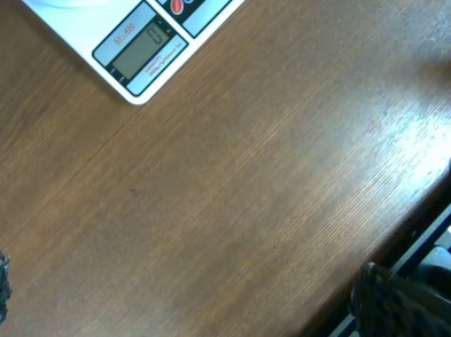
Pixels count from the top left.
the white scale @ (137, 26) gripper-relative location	4.4 cm left, 2.5 cm up, 26.8 cm forward
